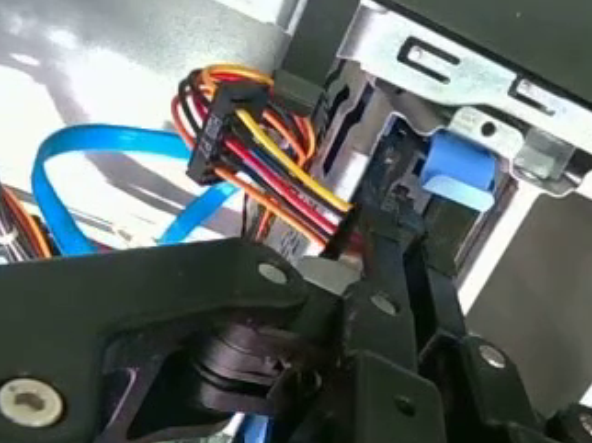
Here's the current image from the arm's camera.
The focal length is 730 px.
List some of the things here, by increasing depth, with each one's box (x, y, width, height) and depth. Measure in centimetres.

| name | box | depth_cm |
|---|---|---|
| multicolored wire bundle | [171, 64, 180, 182] | 16.0 |
| blue flat cable | [419, 132, 79, 81] | 16.6 |
| blue flat cable | [158, 184, 79, 60] | 25.3 |

